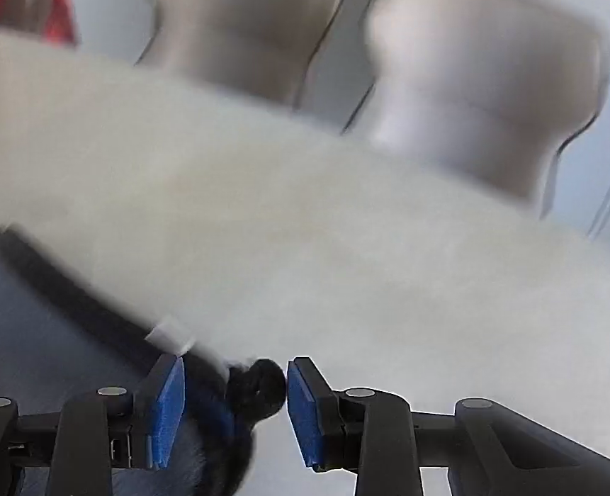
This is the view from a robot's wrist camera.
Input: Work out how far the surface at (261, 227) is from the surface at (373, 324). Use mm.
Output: 108 mm
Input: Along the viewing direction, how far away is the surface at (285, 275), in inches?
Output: 13.2 in
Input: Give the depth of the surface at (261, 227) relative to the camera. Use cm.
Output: 36.9 cm
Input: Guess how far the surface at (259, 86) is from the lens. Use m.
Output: 1.007 m
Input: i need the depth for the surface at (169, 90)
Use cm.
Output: 52.0 cm
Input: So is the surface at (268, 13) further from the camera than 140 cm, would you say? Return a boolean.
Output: false
